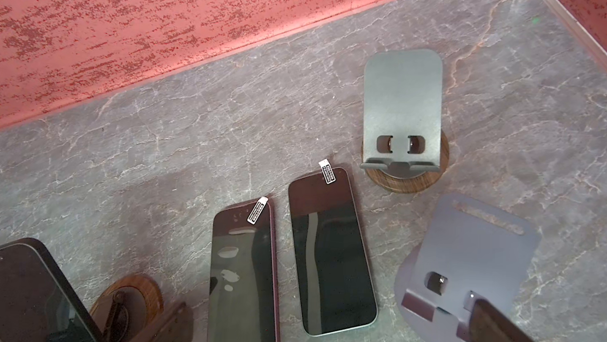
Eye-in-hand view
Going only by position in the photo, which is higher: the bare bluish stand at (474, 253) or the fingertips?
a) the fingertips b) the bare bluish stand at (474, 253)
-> b
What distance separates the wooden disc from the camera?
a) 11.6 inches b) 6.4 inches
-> a
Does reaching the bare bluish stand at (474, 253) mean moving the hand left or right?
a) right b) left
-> a
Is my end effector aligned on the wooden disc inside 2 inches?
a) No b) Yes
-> a
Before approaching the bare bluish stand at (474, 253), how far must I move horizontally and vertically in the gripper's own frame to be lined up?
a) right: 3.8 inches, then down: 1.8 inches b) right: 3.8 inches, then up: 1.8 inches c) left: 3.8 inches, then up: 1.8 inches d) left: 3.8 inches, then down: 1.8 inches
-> a
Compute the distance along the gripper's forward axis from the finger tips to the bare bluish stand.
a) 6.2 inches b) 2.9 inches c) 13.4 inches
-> b
